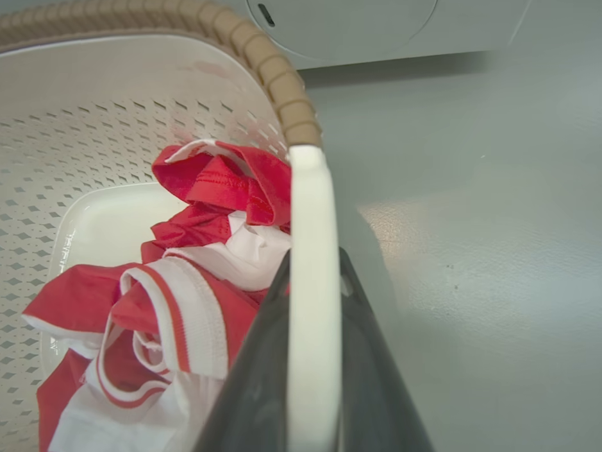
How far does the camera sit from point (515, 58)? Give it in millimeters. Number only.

210

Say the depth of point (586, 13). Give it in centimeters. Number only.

20.0

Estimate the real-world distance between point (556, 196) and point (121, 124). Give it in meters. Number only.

0.265

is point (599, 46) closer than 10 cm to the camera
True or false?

false

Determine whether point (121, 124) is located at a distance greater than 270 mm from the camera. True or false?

false

